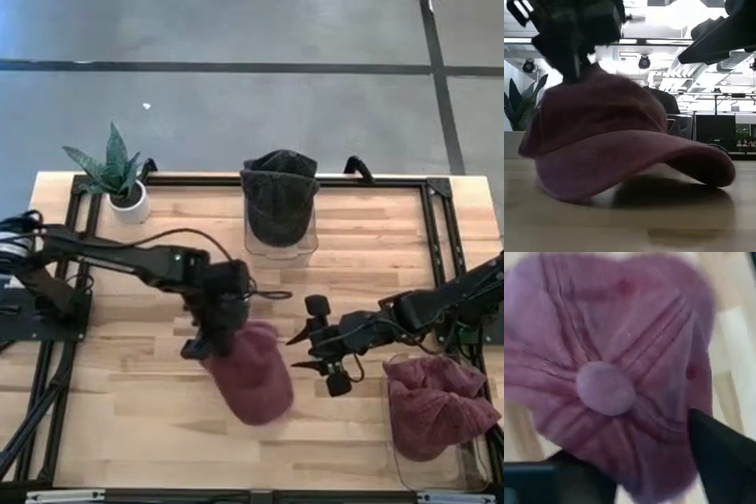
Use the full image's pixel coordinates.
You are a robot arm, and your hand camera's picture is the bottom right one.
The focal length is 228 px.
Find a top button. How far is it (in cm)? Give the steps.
Location: (605, 388)
Edge pixels: (582, 366), (626, 411)
Span in pixels = √((626 − 582)² + (411 − 366)²) = 63 px
Actual span ≈ 2.4 cm
Distance = focal length × actual span / span in pixels = 228 × 2.4 / 63 = 8.7 cm
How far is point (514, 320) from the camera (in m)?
0.093
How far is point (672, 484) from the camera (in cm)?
10.1
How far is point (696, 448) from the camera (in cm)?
9.3
